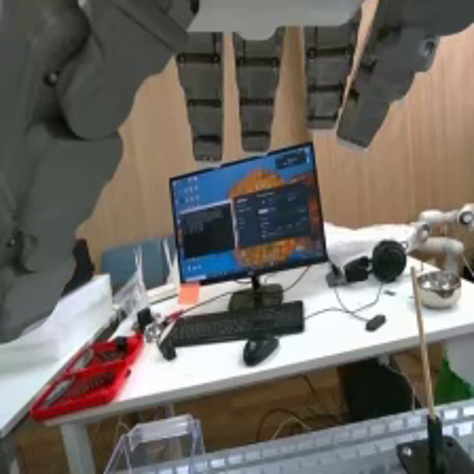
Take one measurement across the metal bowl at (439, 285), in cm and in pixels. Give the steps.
Actual span ≈ 10.1 cm
Opposite edges: (439, 271), (439, 307)
Span in pixels = 307 - 271 = 36 px
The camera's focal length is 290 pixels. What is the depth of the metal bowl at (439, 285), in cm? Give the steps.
Depth = focal length × actual span / span in pixels = 290 × 10.1 / 36 = 81.4 cm
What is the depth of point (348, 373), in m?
1.051
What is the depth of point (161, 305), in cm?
127.4
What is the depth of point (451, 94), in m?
2.517
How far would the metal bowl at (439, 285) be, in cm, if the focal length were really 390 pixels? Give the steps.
Depth = focal length × actual span / span in pixels = 390 × 10.1 / 36 = 109.4 cm
